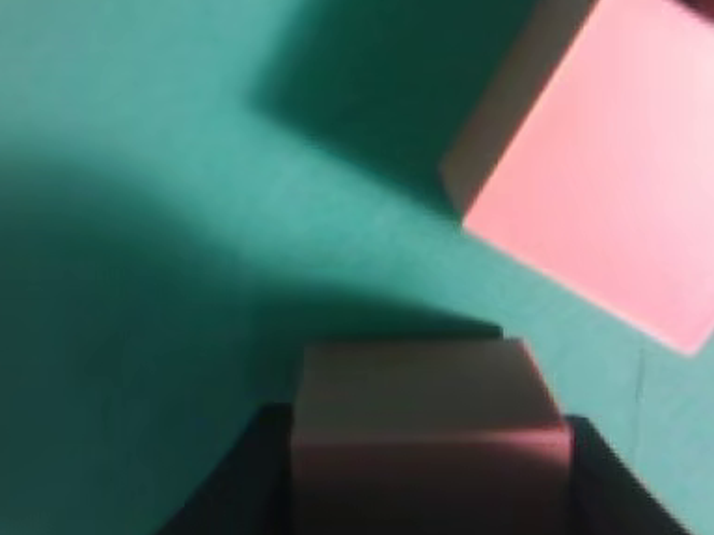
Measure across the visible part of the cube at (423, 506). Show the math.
Actual size: about 3.0 cm
Edge pixels: (295, 512), (567, 501)
Size in the image = sqrt((567 - 295)^2 + (512 - 501)^2) = 272 px
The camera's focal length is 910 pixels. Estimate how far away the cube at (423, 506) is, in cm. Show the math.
Depth = focal length * actual size / size in the image = 910 * 3.0 / 272 = 10.0 cm
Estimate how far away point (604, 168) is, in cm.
9.3
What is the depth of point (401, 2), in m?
0.12
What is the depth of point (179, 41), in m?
0.12
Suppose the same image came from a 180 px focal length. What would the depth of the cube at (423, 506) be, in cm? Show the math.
Depth = focal length * actual size / size in the image = 180 * 3.0 / 272 = 2.0 cm
